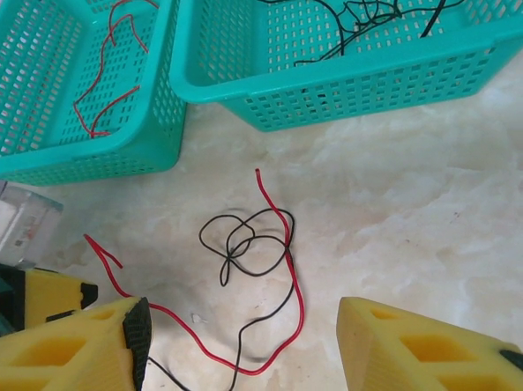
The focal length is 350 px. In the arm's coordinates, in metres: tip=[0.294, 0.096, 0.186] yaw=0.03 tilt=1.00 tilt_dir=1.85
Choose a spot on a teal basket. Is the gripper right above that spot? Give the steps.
Teal basket: pixel (237, 47)
Where the gripper would land: (332, 348)
Gap right in the image ~ -0.052 m
Gap up in the image ~ 0.272 m
Image right, in the arm's axes = (cos(yaw), sin(yaw)) = (cos(0.03), sin(0.03)) = (1.000, 0.030)
Image up, in the arm's axes = (-sin(yaw), cos(yaw)) = (-0.030, 1.000)
Move = gap right * image right + gap up * image up = -0.052 * (1.000, 0.030) + 0.272 * (-0.030, 1.000) = (-0.060, 0.270) m
Target = tip + move = (0.294, 0.096) + (-0.060, 0.270) = (0.234, 0.366) m
Length of the move = sqrt((-0.060)**2 + 0.270**2) = 0.277 m
Lined up (within 0.02 m)? 0.277 >= 0.02, so no
